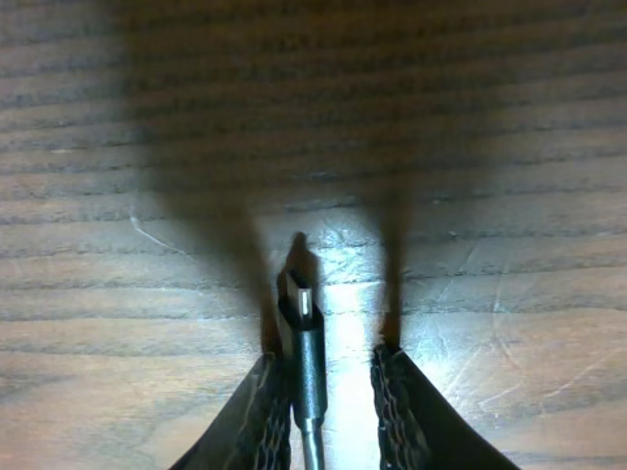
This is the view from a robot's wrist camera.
The estimated depth of the charger at (302,342) from the camera is 8 cm.
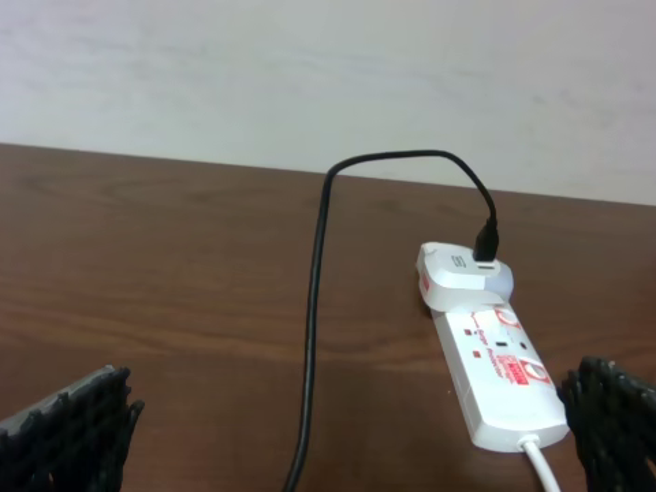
The estimated depth of the white adapter at (463,268) from the camera is 34 cm.
